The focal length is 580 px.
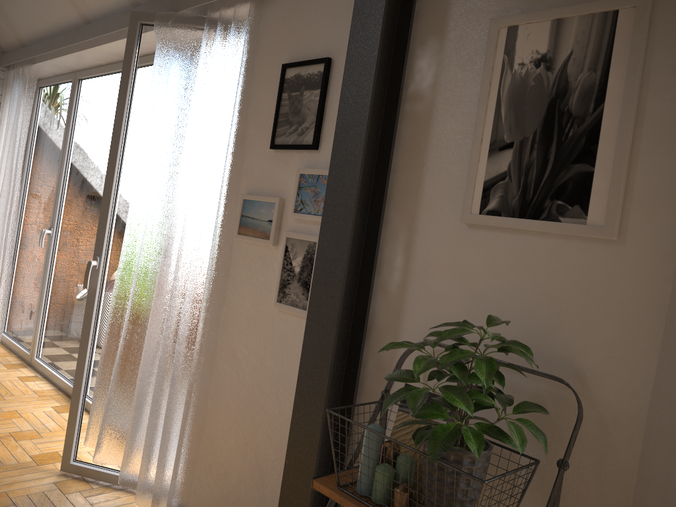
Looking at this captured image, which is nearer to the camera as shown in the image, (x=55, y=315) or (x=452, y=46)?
(x=452, y=46)

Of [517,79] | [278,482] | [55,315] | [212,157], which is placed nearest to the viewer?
[517,79]

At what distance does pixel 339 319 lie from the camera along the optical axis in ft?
5.63

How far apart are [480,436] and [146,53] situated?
7.89ft

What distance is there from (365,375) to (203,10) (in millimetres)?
1860

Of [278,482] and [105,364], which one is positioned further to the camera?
[105,364]

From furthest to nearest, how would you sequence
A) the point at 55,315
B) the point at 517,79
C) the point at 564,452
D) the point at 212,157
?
the point at 55,315
the point at 212,157
the point at 517,79
the point at 564,452

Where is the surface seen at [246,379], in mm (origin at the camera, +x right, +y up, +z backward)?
(-351, -578, -2246)

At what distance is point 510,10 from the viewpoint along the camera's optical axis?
1.62 metres

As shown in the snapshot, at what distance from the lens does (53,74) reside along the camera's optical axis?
472 centimetres

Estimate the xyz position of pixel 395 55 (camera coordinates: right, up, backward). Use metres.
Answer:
(0.18, 0.54, -1.84)

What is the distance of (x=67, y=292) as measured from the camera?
415 centimetres

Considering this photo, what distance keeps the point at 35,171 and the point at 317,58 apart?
12.1ft

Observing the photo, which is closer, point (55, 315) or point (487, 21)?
point (487, 21)

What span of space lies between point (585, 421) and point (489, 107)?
2.74ft

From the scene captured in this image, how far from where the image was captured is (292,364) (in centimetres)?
208

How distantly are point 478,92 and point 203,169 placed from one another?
1339 mm

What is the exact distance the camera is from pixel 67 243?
13.9 feet

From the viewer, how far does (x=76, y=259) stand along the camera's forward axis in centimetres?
411

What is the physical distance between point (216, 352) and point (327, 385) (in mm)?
828

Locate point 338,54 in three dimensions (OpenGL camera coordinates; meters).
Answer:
(0.00, 0.62, -2.09)

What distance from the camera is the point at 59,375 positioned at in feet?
13.2

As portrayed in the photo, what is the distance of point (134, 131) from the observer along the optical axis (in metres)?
2.82
